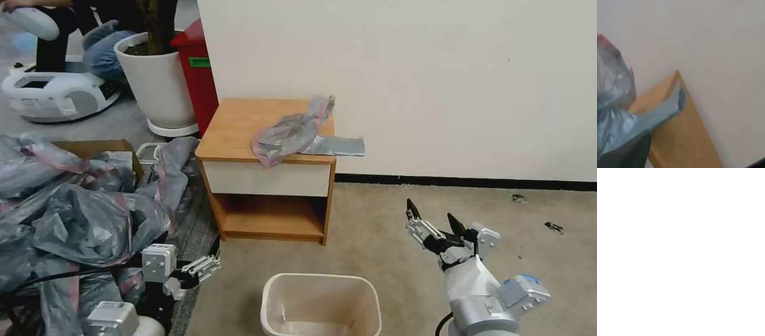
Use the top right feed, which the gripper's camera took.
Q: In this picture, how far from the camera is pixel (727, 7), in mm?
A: 600 millimeters.
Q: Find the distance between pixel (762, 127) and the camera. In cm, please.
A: Roughly 69.1 centimeters from the viewpoint.
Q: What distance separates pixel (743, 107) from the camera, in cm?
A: I'd estimate 68.0 centimeters.
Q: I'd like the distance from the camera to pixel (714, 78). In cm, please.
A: Roughly 66.6 centimeters from the viewpoint.
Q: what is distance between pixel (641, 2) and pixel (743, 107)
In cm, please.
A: Roughly 41.0 centimeters in a straight line.
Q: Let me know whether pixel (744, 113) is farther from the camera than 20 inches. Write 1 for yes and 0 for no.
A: 1
